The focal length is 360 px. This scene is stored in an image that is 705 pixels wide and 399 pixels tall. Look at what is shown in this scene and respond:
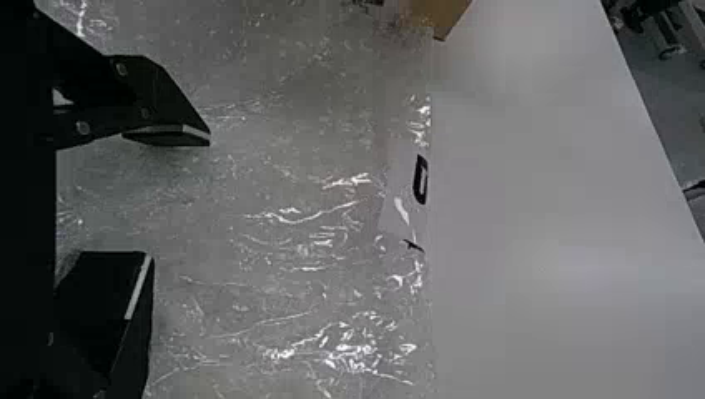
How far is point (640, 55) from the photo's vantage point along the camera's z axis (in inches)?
94.82

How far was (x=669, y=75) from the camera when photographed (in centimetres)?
245.0

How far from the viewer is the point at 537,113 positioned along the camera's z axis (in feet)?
1.008

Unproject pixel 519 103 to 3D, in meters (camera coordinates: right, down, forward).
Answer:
(0.137, -0.080, 0.304)

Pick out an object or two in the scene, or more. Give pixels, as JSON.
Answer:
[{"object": "bubble wrap", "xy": [290, 256]}]

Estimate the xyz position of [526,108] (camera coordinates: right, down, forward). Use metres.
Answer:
(0.142, -0.075, 0.305)

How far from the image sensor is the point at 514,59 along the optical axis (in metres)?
0.327

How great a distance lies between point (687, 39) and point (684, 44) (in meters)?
0.065

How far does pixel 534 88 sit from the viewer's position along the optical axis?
0.320 meters

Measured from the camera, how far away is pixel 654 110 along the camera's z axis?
87.51 inches

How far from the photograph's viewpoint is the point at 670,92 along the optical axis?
2.374 metres

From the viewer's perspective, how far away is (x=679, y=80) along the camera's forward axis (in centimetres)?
246.7
